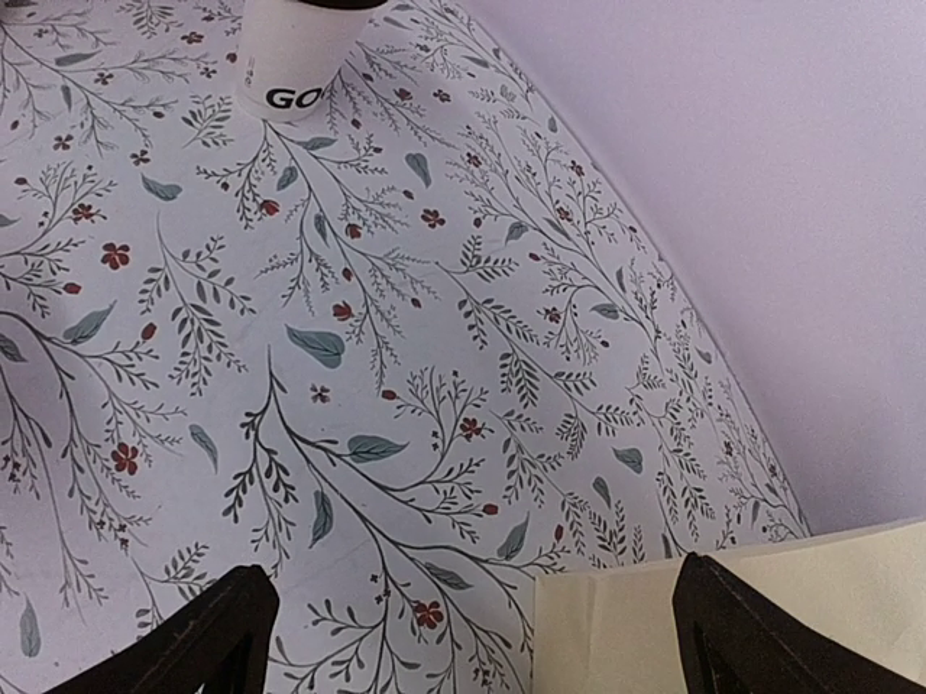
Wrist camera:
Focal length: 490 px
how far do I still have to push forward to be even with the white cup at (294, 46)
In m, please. 0.219
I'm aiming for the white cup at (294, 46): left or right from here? left
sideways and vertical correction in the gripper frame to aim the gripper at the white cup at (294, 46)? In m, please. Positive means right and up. [-0.096, 0.140]
